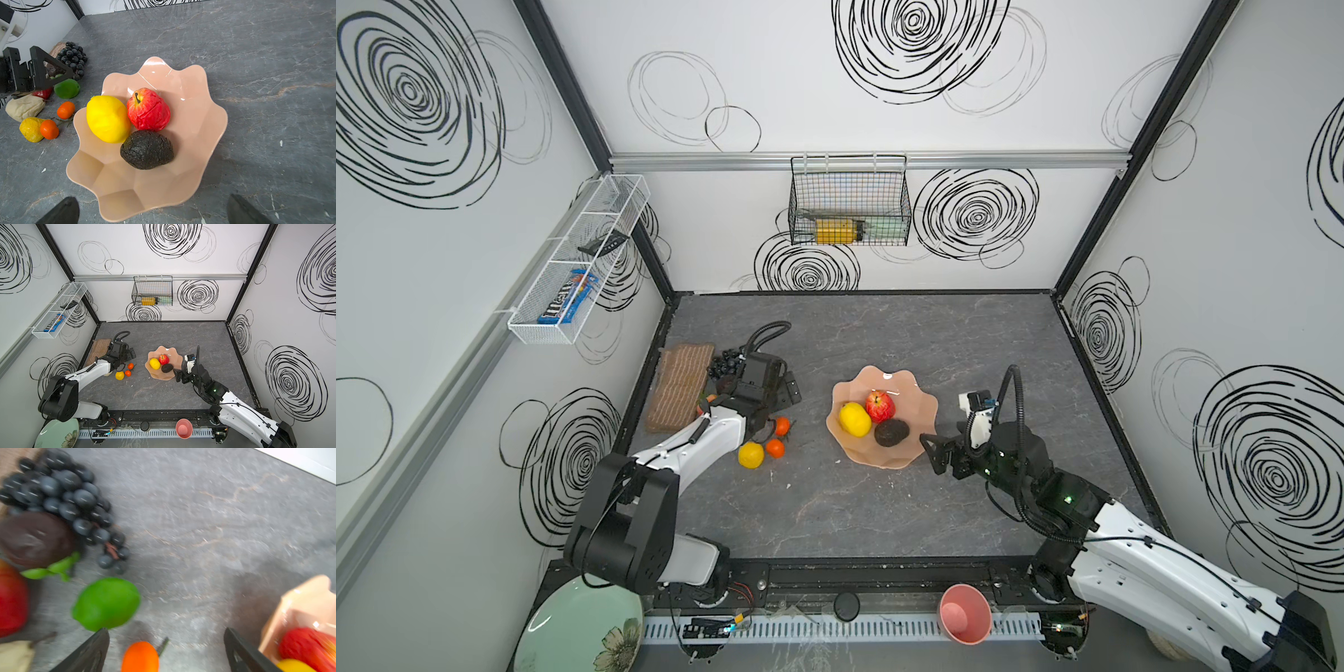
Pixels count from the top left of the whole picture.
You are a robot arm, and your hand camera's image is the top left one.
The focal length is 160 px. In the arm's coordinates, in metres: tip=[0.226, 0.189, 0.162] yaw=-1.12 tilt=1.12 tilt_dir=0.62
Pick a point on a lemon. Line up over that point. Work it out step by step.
Lemon: pixel (107, 119)
Spot straight below the gripper: (188, 220)
Gap right in the picture ≈ -0.098 m
Gap up in the picture ≈ 0.126 m
Picture right, in the arm's axes = (cos(yaw), sin(yaw)) = (cos(-1.12), sin(-1.12)) = (0.436, -0.900)
Picture up, in the arm's axes = (-sin(yaw), cos(yaw)) = (0.900, 0.436)
Move = gap right · picture right + gap up · picture up = -0.098 · (0.436, -0.900) + 0.126 · (0.900, 0.436) = (0.071, 0.143) m
New position = tip + move = (0.226, 0.189) + (0.071, 0.143) = (0.297, 0.332) m
Length of the move = √(0.071² + 0.143²) = 0.160 m
Lined up to begin with (within 0.02 m)? 0.160 ≥ 0.02, so no
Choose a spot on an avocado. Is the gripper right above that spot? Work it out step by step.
Avocado: pixel (146, 150)
Spot straight below the gripper: (188, 220)
Gap right in the picture ≈ -0.039 m
Gap up in the picture ≈ 0.076 m
Picture right, in the arm's axes = (cos(yaw), sin(yaw)) = (cos(-1.12), sin(-1.12)) = (0.436, -0.900)
Picture up, in the arm's axes = (-sin(yaw), cos(yaw)) = (0.900, 0.436)
Move = gap right · picture right + gap up · picture up = -0.039 · (0.436, -0.900) + 0.076 · (0.900, 0.436) = (0.051, 0.068) m
New position = tip + move = (0.226, 0.189) + (0.051, 0.068) = (0.277, 0.257) m
Length of the move = √(0.051² + 0.068²) = 0.085 m
Lined up (within 0.02 m)? 0.085 ≥ 0.02, so no
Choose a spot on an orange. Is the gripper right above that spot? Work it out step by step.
Orange: pixel (49, 129)
Spot straight below the gripper: (188, 220)
Gap right in the picture ≈ -0.280 m
Gap up in the picture ≈ 0.165 m
Picture right, in the arm's axes = (cos(yaw), sin(yaw)) = (cos(-1.12), sin(-1.12)) = (0.436, -0.900)
Picture up, in the arm's axes = (-sin(yaw), cos(yaw)) = (0.900, 0.436)
Move = gap right · picture right + gap up · picture up = -0.280 · (0.436, -0.900) + 0.165 · (0.900, 0.436) = (0.026, 0.324) m
New position = tip + move = (0.226, 0.189) + (0.026, 0.324) = (0.252, 0.513) m
Length of the move = √(0.026² + 0.324²) = 0.325 m
Lined up (within 0.02 m)? 0.325 ≥ 0.02, so no
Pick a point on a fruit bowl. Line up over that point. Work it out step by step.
Fruit bowl: pixel (195, 119)
Spot straight below the gripper: (188, 220)
Gap right in the picture ≈ 0.034 m
Gap up in the picture ≈ 0.125 m
Picture right, in the arm's axes = (cos(yaw), sin(yaw)) = (cos(-1.12), sin(-1.12)) = (0.436, -0.900)
Picture up, in the arm's axes = (-sin(yaw), cos(yaw)) = (0.900, 0.436)
Move = gap right · picture right + gap up · picture up = 0.034 · (0.436, -0.900) + 0.125 · (0.900, 0.436) = (0.127, 0.024) m
New position = tip + move = (0.226, 0.189) + (0.127, 0.024) = (0.353, 0.213) m
Length of the move = √(0.127² + 0.024²) = 0.129 m
Lined up to begin with (within 0.02 m)? 0.129 ≥ 0.02, so no
